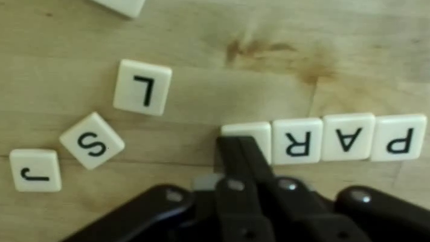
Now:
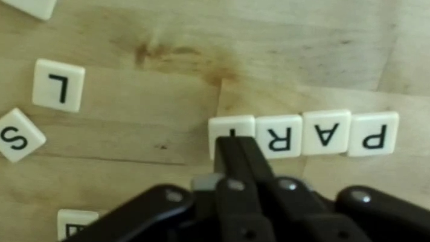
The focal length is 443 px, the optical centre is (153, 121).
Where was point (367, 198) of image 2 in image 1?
on the gripper
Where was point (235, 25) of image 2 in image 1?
[338, 19]
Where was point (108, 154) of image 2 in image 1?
[189, 159]
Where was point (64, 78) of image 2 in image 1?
[149, 80]
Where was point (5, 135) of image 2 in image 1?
[82, 141]
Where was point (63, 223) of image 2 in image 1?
hidden
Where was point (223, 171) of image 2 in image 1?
on the gripper
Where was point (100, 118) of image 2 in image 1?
[183, 121]
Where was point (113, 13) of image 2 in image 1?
[206, 8]
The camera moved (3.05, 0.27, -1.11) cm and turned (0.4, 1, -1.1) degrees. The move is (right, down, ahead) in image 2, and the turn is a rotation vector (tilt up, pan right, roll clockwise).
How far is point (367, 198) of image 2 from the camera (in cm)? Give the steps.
Match in image 1: it moves with the camera, so can't triangulate
Depth by eye ≈ 11.8 cm
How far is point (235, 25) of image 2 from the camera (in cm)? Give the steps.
Match in image 1: (338, 19)
Lens distortion: small
With the camera's turn undone = (338, 19) rotated by (-0.4, -1, 1.1) degrees = (331, 26)
Disparity in x = 331 - 235 = 96 px
Pixels from centre = 331 - 153 = 178 px
Depth = (focal length * move right - pixels from centre * move ahead) / disparity = (443 * 3.05 - 178 * (-1.11)) / 96 = (1351.15 - (-197.58)) / 96 = 1548.73 / 96 = 16.1 cm
